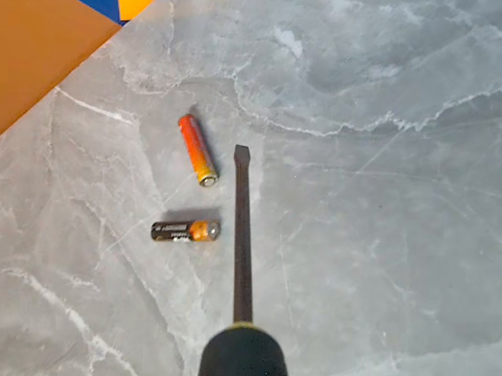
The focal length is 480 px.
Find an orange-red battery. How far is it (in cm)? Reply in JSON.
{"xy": [205, 170], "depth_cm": 25.3}
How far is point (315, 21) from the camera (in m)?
0.245
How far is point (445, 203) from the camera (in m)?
0.181
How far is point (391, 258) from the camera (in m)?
0.188
